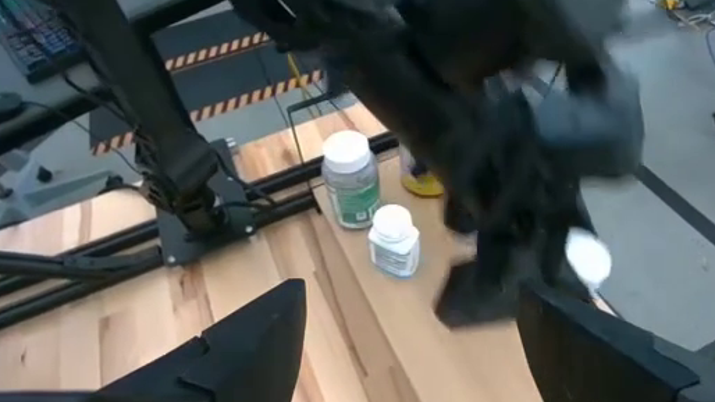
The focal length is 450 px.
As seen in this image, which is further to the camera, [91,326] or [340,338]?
[91,326]

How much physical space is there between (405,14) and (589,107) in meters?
0.098

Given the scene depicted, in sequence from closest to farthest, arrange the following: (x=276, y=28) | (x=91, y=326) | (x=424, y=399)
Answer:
(x=276, y=28) < (x=424, y=399) < (x=91, y=326)

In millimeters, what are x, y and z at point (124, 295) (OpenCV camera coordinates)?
(-307, 125, 603)

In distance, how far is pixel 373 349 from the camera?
1.676 ft

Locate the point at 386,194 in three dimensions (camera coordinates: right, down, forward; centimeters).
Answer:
(3.8, -0.9, 59.9)

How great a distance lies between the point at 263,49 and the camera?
8.581 ft

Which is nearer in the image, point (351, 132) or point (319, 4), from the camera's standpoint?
point (319, 4)

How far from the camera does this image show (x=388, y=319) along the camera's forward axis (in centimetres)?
48.5

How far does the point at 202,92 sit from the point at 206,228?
199.4 cm

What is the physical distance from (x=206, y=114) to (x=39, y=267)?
1.844 metres

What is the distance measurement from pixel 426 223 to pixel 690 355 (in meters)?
0.498

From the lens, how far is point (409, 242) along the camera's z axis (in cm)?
46.9

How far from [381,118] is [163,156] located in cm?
33.9

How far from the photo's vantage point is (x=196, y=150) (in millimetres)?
525

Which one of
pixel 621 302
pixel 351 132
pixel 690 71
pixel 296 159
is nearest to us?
pixel 351 132

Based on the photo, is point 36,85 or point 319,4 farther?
point 36,85

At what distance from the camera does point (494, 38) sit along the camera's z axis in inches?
7.16

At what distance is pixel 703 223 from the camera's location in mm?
1541

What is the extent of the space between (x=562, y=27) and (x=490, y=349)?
35.8 cm

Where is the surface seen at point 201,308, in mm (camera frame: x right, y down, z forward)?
(-197, 136, 575)

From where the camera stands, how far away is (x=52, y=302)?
0.596 m

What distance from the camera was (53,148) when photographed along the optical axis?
2.191m
